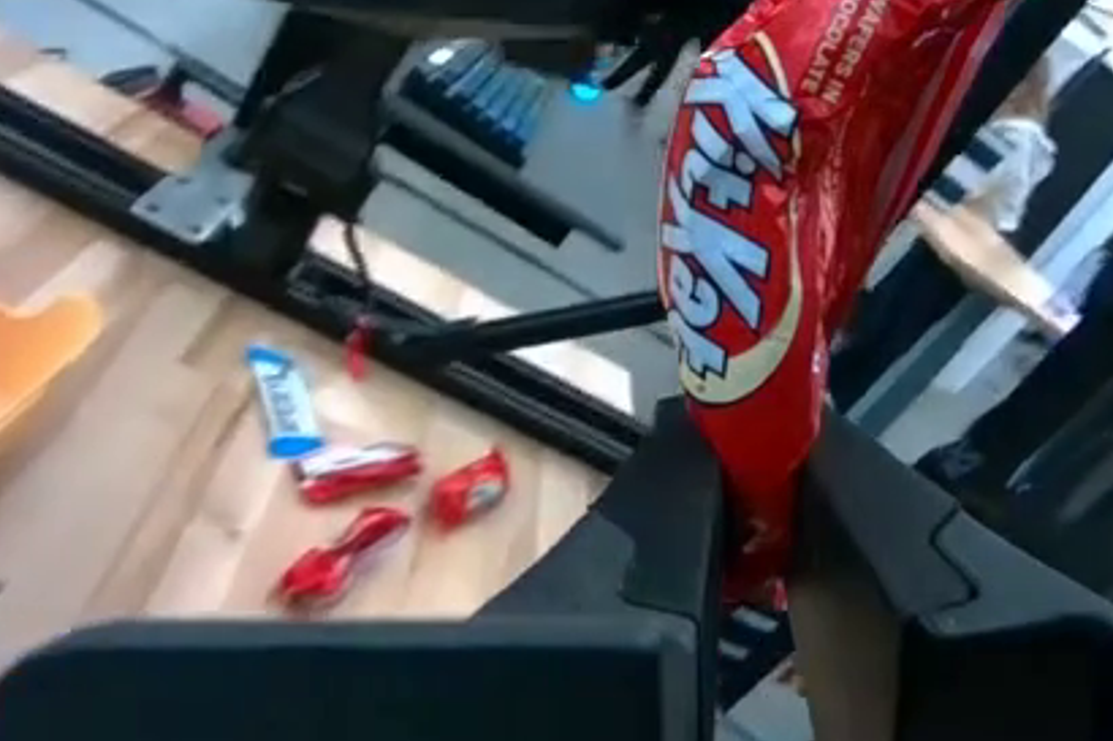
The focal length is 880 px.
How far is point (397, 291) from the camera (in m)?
0.758
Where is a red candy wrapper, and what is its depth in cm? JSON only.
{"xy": [829, 82], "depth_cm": 8.0}
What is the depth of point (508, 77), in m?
1.129
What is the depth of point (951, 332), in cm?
255.4
